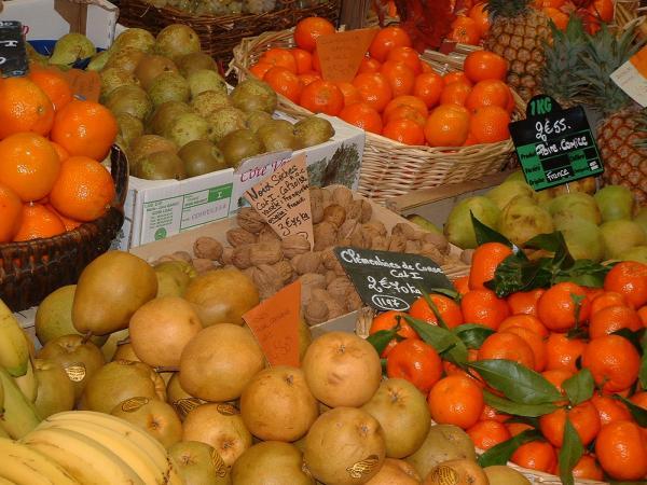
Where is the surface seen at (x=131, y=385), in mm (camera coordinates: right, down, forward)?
(-390, 290, 1691)

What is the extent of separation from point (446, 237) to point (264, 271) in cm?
83

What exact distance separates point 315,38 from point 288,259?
137 centimetres

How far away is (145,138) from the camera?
2.54 m

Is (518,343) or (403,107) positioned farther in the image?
(403,107)

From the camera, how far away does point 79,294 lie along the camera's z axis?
73.7 inches

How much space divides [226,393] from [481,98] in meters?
1.92

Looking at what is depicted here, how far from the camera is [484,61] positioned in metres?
3.41

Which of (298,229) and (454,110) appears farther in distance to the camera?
(454,110)

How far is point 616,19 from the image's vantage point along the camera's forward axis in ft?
14.0

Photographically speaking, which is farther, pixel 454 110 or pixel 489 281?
pixel 454 110

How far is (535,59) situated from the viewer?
3.61 m

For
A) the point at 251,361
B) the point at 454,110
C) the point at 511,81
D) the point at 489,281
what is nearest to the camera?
the point at 251,361

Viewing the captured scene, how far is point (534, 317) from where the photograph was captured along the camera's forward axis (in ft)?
6.84

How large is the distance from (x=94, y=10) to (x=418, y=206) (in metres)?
1.55

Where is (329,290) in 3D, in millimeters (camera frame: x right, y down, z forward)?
(16, 133, 2307)

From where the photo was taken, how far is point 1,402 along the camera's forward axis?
113 cm

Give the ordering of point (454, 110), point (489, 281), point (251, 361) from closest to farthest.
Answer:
point (251, 361) < point (489, 281) < point (454, 110)

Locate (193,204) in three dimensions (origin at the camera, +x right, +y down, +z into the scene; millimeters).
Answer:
(-379, -112, 2436)

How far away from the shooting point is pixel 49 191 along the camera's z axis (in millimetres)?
2031

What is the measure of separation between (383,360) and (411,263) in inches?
17.4

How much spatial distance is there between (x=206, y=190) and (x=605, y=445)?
1.30 m

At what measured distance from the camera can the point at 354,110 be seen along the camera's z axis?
3.06 metres
